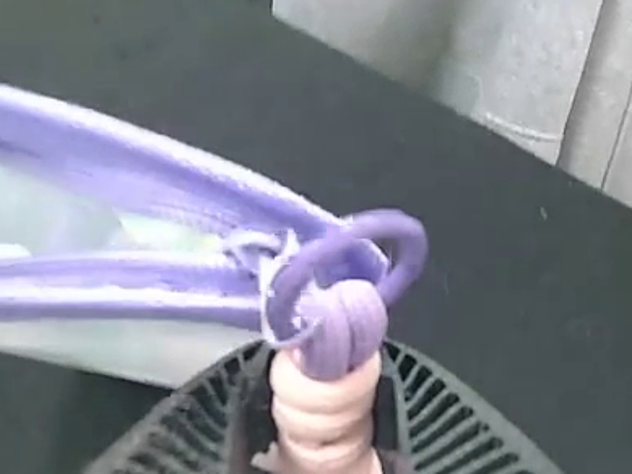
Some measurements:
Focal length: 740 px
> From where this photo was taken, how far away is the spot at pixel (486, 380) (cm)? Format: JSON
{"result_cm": 32.4}
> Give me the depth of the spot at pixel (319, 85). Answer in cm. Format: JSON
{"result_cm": 43.6}
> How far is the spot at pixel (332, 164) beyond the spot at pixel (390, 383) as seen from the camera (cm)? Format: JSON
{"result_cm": 27.8}
